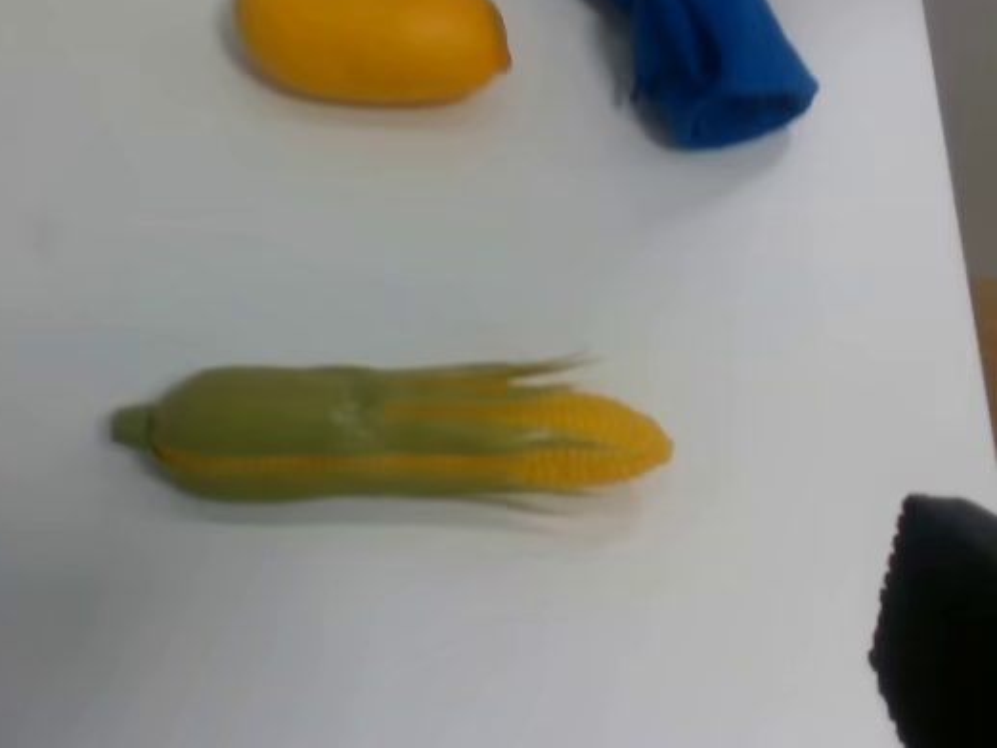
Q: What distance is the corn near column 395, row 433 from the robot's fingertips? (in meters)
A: Distance is 0.288 m.
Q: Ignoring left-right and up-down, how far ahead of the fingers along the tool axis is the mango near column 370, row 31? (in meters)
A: 0.381 m more.
